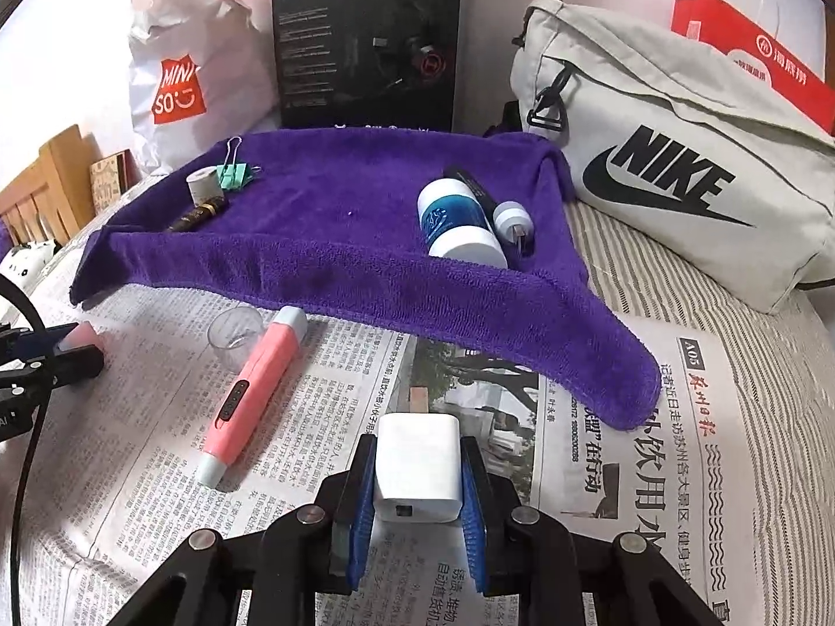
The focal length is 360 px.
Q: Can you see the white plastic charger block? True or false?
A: True
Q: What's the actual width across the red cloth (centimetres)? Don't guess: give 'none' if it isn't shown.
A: none
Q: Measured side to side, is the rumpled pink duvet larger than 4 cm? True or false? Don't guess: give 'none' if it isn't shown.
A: none
